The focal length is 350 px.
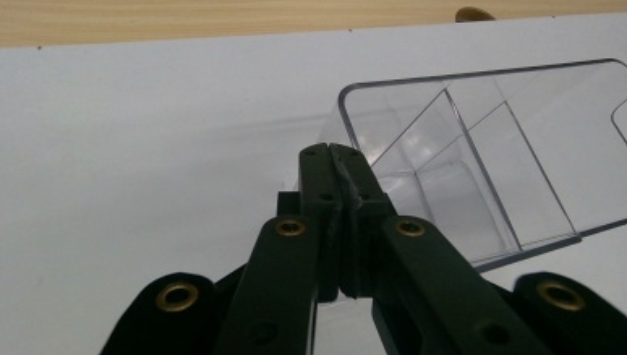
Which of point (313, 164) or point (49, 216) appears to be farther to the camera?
point (49, 216)

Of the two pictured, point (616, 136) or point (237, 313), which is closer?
point (237, 313)

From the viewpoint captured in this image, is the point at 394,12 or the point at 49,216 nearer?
the point at 49,216

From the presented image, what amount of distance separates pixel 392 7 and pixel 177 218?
10.17 inches

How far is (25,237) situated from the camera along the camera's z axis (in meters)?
0.16

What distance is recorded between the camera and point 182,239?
0.18 meters

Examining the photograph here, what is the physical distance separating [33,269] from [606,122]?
0.39 metres

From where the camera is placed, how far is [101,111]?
192mm

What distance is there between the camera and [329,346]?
0.17 meters

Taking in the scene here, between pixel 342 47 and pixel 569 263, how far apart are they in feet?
0.67

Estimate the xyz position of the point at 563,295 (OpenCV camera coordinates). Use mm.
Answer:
(43, 20, 62)

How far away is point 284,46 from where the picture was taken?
24.0cm

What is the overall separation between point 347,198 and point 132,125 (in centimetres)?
15.4

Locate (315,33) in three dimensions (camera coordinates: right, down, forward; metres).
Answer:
(0.001, -0.104, 0.251)

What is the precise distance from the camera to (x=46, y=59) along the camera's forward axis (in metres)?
0.20

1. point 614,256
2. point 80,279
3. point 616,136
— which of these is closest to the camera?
point 80,279

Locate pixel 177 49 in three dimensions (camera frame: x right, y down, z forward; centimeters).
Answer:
(-8.7, -8.2, 21.9)

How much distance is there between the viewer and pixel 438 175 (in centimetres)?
22.6

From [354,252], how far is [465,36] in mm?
264

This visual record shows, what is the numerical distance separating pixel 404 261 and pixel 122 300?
14.6 centimetres

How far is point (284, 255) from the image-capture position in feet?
0.22

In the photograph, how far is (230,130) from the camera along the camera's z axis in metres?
0.20

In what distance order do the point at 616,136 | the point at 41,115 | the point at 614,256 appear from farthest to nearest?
the point at 616,136, the point at 614,256, the point at 41,115
